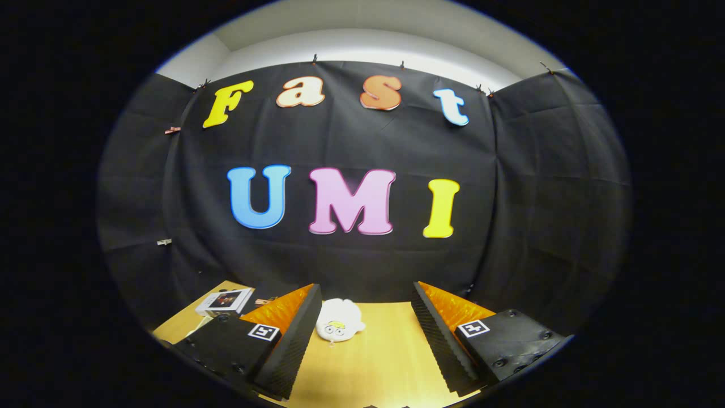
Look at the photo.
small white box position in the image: 225,301
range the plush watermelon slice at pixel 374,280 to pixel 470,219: no plush watermelon slice in this image
